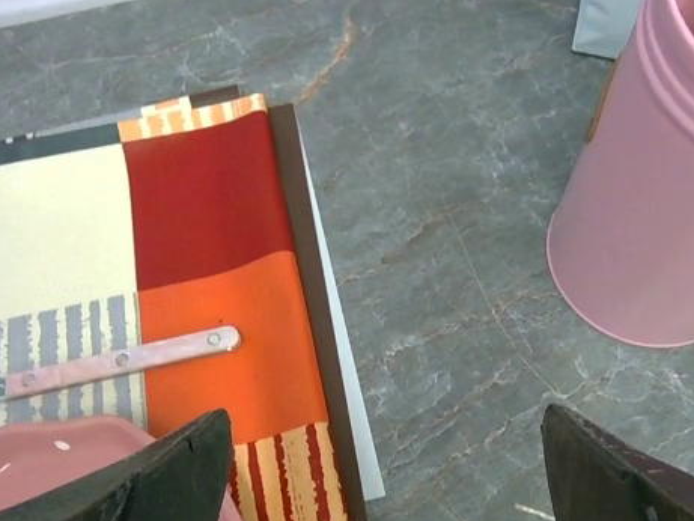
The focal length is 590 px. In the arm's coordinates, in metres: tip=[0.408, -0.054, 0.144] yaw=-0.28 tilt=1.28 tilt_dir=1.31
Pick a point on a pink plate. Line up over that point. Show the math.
Pink plate: pixel (24, 460)
Where the gripper would land: (402, 502)
Gap right in the image ≈ -0.173 m
Gap up in the image ≈ 0.016 m
Image right, in the arm's axes = (cos(yaw), sin(yaw)) = (cos(-0.28), sin(-0.28)) = (0.961, -0.276)
Image up, in the arm's axes = (-sin(yaw), cos(yaw)) = (0.276, 0.961)
Move = gap right × image right + gap up × image up = -0.173 × (0.961, -0.276) + 0.016 × (0.276, 0.961) = (-0.162, 0.063) m
New position = tip + move = (0.408, -0.054) + (-0.162, 0.063) = (0.246, 0.009) m
Distance to move = √((-0.162)² + 0.063²) = 0.174 m
Lined up already (within 0.02 m)? 0.174 ≥ 0.02, so no
